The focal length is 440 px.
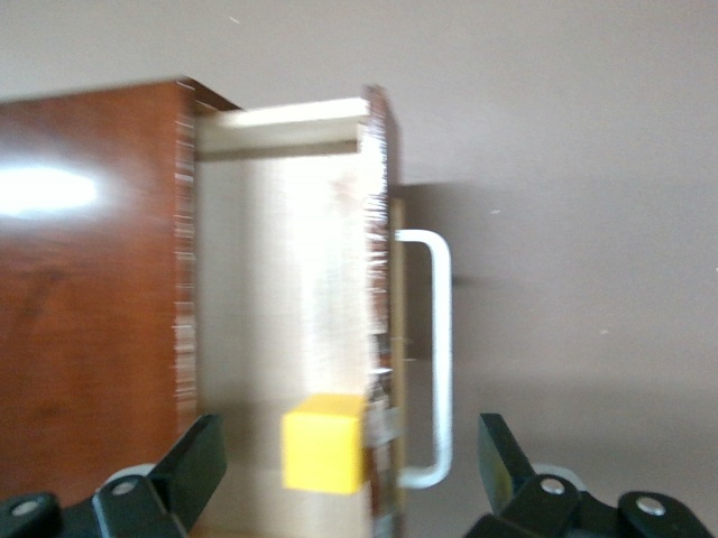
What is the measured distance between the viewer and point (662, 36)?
364 mm

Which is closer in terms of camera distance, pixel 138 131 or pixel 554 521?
pixel 554 521

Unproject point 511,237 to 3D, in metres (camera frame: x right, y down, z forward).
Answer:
(0.136, -0.034, 0.399)

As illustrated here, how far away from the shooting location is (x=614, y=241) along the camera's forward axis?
0.376 meters

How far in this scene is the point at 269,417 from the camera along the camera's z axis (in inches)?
12.18

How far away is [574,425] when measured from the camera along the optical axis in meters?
0.388

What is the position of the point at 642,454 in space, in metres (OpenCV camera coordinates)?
(0.243, 0.157, 0.374)

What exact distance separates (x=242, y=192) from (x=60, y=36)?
0.441m

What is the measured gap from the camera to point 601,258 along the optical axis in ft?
1.243

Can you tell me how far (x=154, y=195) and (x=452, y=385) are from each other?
30.5cm

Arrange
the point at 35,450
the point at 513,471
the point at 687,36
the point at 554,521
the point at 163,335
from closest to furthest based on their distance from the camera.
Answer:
the point at 554,521, the point at 513,471, the point at 163,335, the point at 35,450, the point at 687,36

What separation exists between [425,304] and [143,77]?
41.8 cm

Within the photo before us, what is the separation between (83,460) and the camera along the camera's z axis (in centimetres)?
27.6

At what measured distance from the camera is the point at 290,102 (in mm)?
455

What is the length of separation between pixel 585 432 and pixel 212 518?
31.6 cm

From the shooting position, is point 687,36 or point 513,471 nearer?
point 513,471

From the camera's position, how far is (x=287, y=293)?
0.311m

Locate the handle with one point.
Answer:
(443,359)
